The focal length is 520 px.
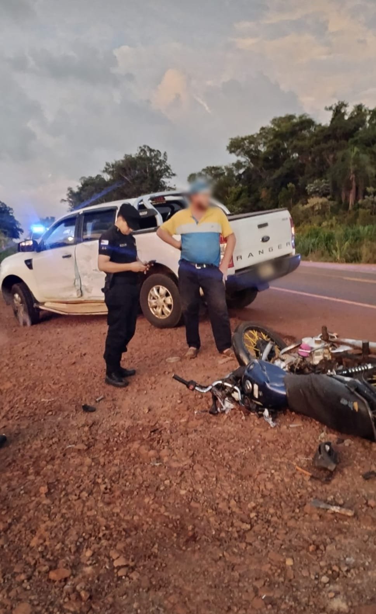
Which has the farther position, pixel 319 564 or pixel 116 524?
pixel 116 524

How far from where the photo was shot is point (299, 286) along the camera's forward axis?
10641 mm

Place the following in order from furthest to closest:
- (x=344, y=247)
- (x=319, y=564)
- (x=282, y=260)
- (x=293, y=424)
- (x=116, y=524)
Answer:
1. (x=344, y=247)
2. (x=282, y=260)
3. (x=293, y=424)
4. (x=116, y=524)
5. (x=319, y=564)

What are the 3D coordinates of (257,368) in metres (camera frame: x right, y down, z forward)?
(0.51, 0.45, 3.82)

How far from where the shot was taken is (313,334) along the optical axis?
636 centimetres

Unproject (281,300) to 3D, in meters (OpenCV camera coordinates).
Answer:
(1.62, -0.11, 8.98)

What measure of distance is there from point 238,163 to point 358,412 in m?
39.2

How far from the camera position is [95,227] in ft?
24.7

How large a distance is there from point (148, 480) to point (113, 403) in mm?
1443

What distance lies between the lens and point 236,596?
220 cm

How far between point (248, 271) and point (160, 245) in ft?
3.85

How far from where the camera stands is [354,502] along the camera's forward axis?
110 inches

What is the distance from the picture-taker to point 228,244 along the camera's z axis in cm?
541

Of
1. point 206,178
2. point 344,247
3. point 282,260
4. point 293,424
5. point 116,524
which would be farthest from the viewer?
point 344,247

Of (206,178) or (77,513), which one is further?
(206,178)

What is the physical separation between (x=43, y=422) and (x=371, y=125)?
3549 cm

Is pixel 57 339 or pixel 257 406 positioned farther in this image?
pixel 57 339

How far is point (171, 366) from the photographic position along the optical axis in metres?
5.39

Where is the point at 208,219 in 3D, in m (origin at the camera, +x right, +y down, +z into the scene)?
(0.20, -0.89, 5.27)

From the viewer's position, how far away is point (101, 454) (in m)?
3.58

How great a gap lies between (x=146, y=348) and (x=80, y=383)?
121cm

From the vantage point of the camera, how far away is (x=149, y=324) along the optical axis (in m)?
7.43

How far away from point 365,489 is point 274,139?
38.8 meters
